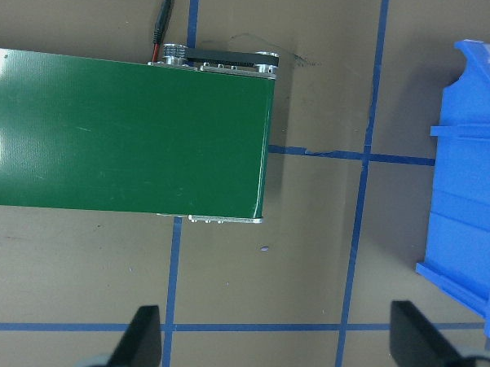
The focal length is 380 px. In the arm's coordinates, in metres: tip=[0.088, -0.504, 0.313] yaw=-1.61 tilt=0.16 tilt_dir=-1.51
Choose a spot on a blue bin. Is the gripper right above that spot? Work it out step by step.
Blue bin: pixel (464, 256)
Spot straight below the gripper: (219, 210)
Gap right in the picture ~ 0.293 m
Gap up in the picture ~ -0.070 m
Picture right, in the arm's axes = (cos(yaw), sin(yaw)) = (cos(-1.61), sin(-1.61)) = (-0.039, -0.999)
Picture up, in the arm's axes = (-sin(yaw), cos(yaw)) = (0.999, -0.039)
Move = gap right * picture right + gap up * picture up = 0.293 * (-0.039, -0.999) + (-0.070) * (0.999, -0.039) = (-0.081, -0.290) m
Target = tip + move = (0.088, -0.504) + (-0.081, -0.290) = (0.007, -0.794) m
Length of the move = sqrt((-0.081)**2 + (-0.290)**2) = 0.301 m
Lined up (within 0.02 m)? 0.301 >= 0.02, so no
